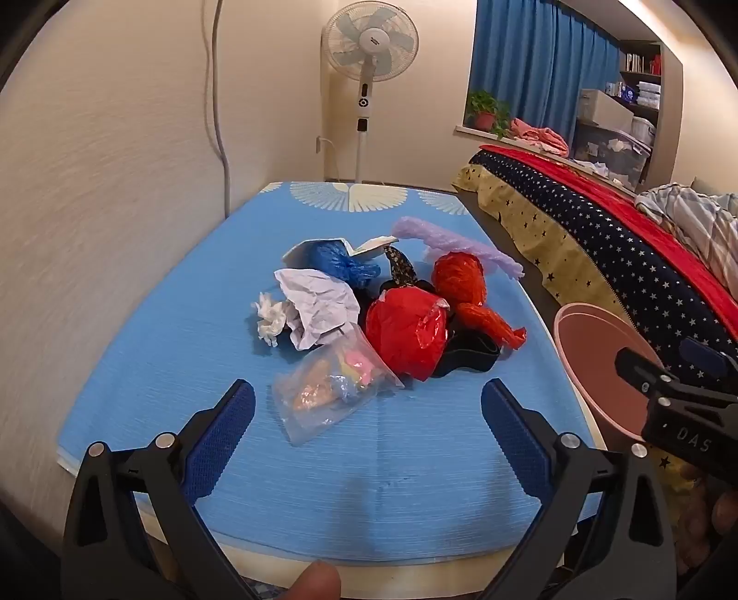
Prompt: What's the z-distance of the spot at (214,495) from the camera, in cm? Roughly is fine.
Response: Estimated at 13 centimeters.

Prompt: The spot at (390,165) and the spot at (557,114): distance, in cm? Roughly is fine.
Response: Around 177 centimeters, point to point.

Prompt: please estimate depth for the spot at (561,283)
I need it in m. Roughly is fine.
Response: Approximately 0.54 meters.

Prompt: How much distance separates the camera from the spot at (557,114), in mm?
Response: Close to 1694 millimeters.

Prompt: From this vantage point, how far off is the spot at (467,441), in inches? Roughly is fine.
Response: That's 7 inches.

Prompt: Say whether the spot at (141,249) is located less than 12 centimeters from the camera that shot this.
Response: no

